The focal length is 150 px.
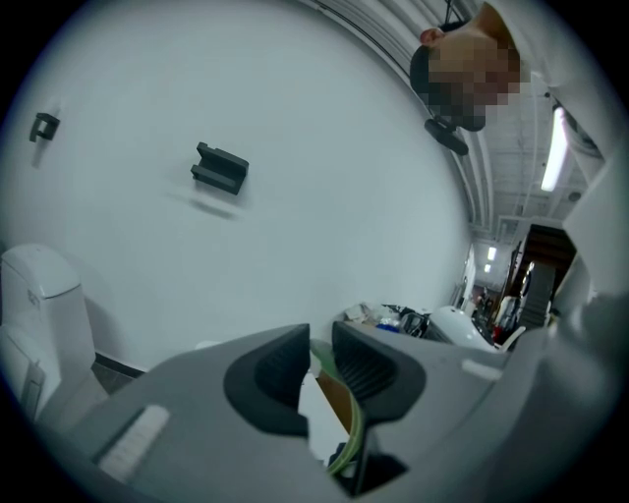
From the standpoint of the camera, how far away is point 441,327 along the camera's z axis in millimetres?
539

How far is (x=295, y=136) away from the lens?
20.45 inches

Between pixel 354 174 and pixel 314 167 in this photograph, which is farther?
pixel 354 174

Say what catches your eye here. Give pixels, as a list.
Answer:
- thin green handle (353,432)

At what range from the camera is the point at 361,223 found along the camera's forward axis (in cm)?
75.9

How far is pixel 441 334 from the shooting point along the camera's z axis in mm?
523

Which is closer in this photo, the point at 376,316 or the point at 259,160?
the point at 259,160

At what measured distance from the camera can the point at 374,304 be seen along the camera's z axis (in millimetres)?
933

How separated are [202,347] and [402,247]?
1.218 metres

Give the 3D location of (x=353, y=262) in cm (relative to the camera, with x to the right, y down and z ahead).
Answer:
(19.3, 5.8, 78.4)

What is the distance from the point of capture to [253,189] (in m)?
0.500

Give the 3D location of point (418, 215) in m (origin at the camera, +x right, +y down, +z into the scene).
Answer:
(0.793, -0.288, 1.021)

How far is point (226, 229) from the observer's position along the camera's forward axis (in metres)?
0.485

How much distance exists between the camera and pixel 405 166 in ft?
2.852

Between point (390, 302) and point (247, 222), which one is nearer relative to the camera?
point (247, 222)

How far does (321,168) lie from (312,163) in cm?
5.0

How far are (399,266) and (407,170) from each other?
2.309ft

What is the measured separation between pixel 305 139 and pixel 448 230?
75.24 inches
